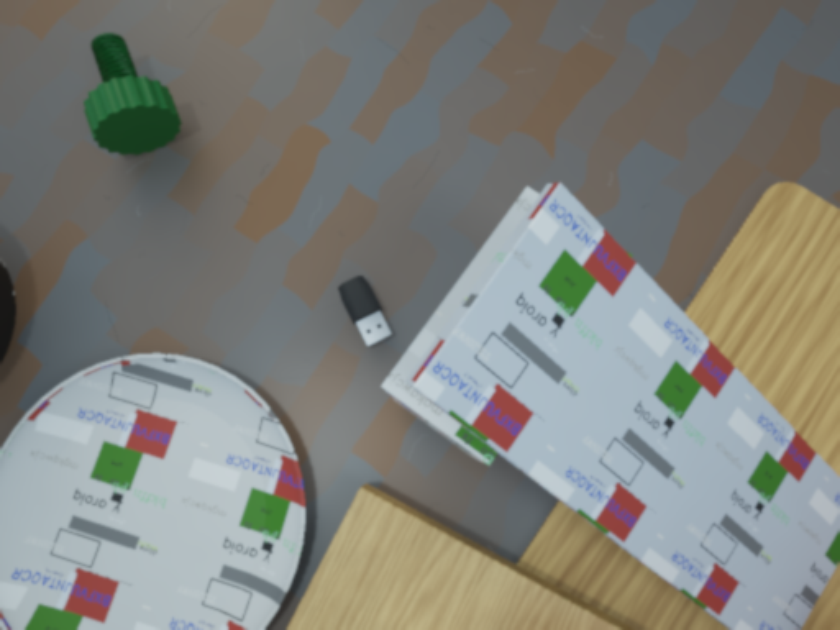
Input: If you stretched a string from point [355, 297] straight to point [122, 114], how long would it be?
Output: around 12.8 centimeters
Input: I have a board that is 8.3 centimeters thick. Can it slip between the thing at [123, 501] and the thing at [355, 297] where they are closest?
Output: no
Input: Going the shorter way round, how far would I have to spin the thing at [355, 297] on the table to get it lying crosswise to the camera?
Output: around 63 degrees
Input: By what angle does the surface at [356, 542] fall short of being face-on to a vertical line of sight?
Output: around 0 degrees
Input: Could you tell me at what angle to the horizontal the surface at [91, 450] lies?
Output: around 0 degrees
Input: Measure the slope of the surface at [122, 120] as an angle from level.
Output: around 89 degrees
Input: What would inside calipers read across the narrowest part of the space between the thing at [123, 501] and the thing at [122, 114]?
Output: around 9.7 centimeters
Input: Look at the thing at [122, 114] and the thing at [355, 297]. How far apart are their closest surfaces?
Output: around 10.8 centimeters
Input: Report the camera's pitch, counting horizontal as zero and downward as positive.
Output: around 79 degrees
